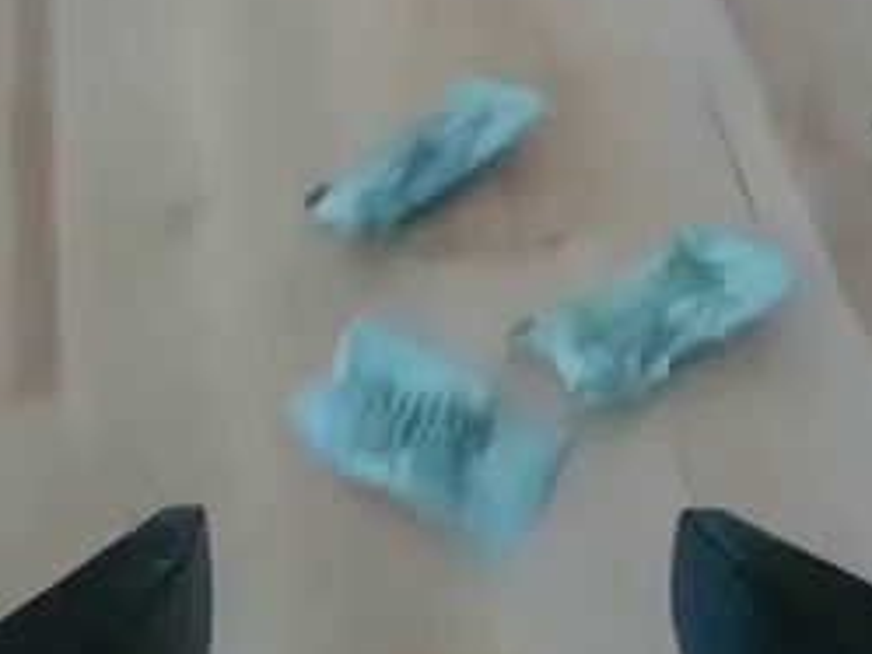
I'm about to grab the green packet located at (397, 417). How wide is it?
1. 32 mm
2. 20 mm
1. 32 mm

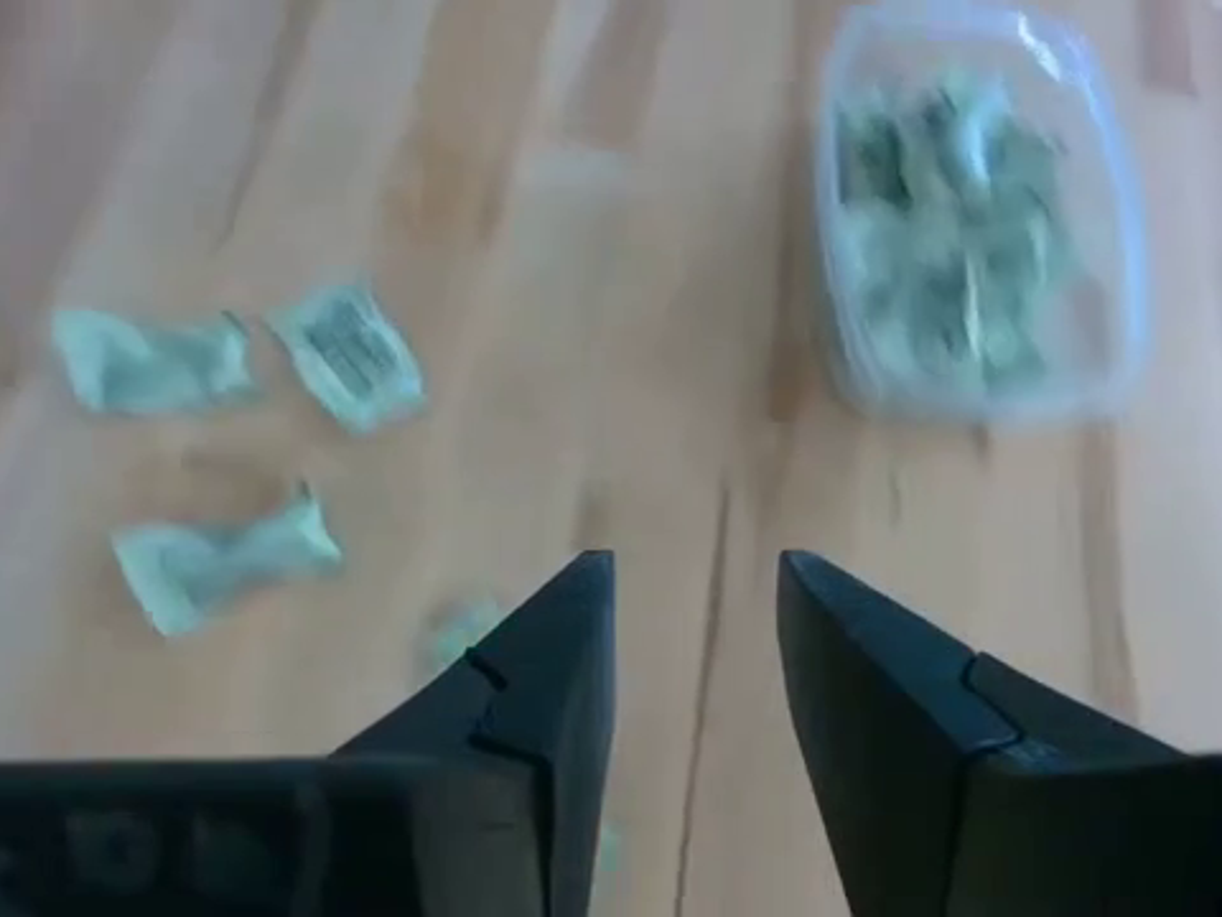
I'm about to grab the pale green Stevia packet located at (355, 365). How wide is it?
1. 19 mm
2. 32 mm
2. 32 mm

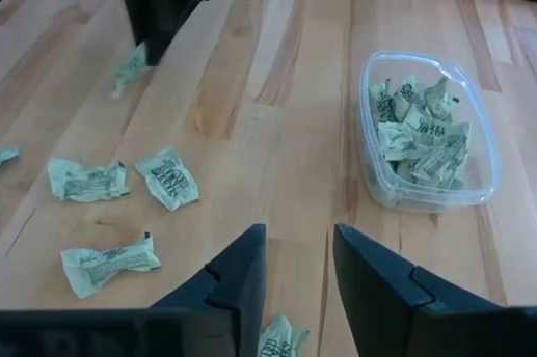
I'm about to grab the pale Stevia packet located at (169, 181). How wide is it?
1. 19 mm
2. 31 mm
2. 31 mm

